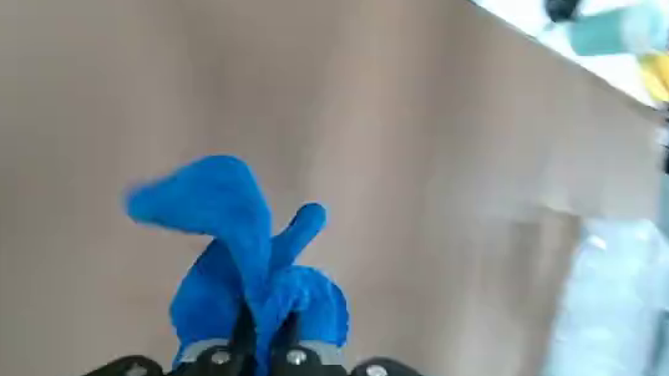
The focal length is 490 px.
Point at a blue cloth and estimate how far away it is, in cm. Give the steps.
Pixel: (212, 198)
Endpoints: (173, 323), (324, 276)
Apparent size = √((324 − 173)² + (323 − 276)²) = 158 px
Real size ≈ 4.5 cm
Depth = focal length × real size / apparent size = 490 × 4.5 / 158 = 14.0 cm
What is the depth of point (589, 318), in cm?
88.1
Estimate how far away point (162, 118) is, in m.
0.42
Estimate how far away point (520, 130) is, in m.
0.75
